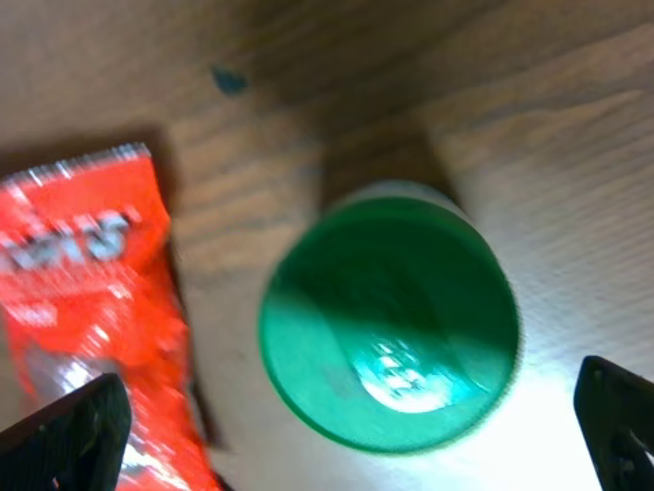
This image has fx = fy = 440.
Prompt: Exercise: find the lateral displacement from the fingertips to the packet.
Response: left: 4.7 in

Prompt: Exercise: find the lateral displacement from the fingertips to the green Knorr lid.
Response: right: 0.4 in

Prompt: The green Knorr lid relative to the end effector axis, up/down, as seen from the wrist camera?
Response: up: 0.6 in

